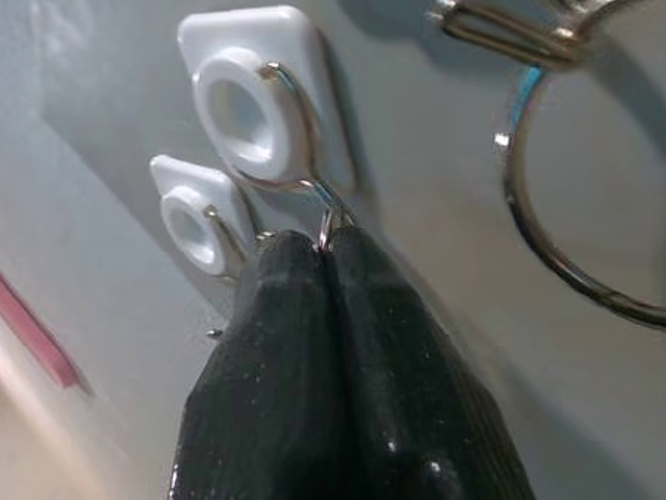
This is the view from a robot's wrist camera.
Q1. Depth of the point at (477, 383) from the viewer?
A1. 2.7 inches

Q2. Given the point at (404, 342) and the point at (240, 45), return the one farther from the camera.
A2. the point at (240, 45)

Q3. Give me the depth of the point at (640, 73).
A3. 2.8 inches

